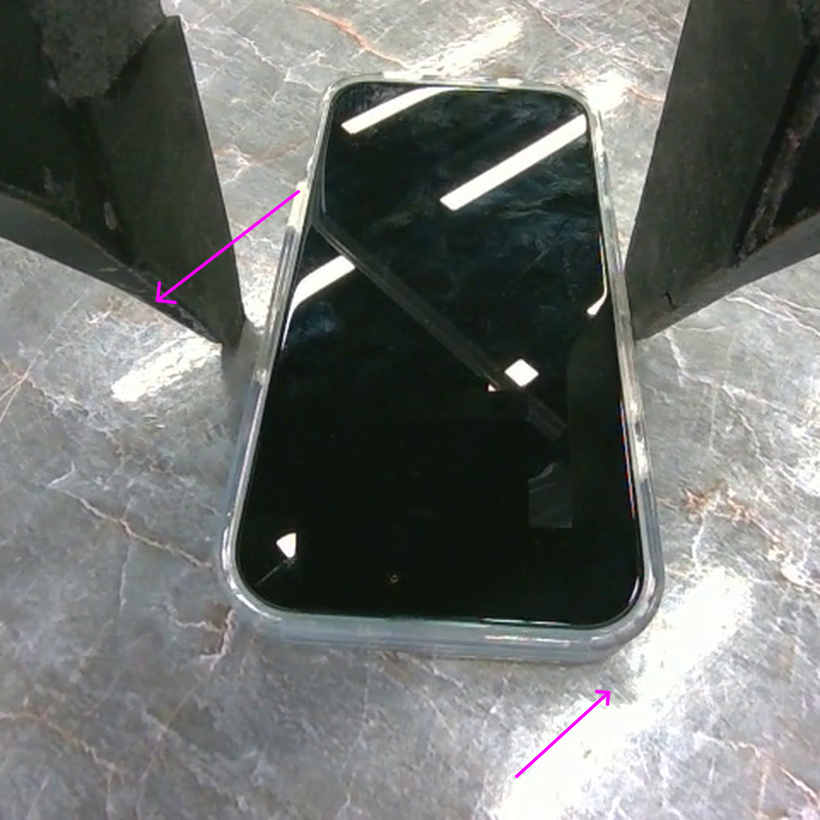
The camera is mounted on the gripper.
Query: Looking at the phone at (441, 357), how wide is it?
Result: 7.8 centimetres
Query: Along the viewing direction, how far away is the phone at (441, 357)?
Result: 13.9 centimetres
